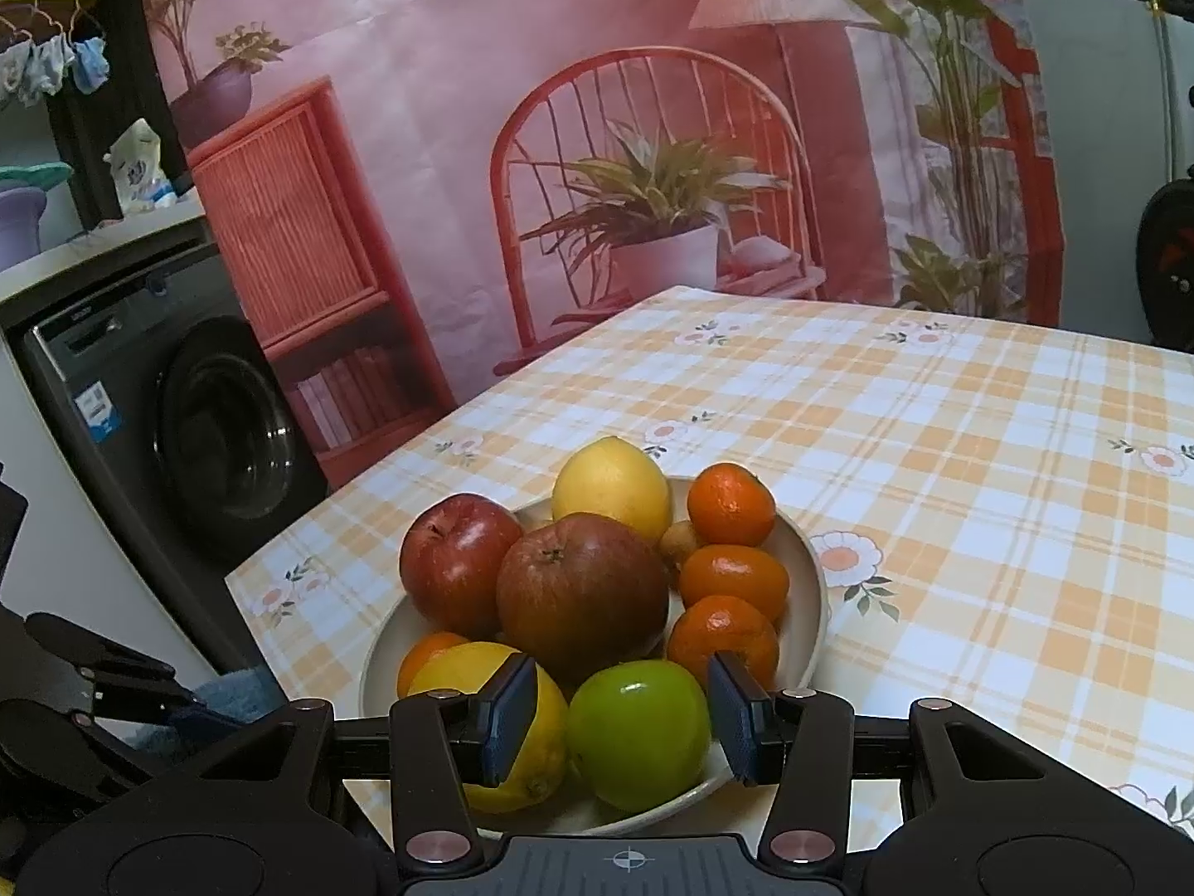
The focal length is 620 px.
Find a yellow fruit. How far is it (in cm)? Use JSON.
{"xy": [606, 477], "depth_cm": 27.0}
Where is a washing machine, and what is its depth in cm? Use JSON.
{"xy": [150, 376], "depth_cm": 77.0}
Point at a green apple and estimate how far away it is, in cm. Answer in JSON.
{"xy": [638, 721], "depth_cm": 17.2}
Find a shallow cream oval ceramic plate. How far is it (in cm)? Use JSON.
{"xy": [574, 810], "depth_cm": 19.2}
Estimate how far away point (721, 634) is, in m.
0.199
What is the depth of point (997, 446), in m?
0.299
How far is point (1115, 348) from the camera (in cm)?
35.3
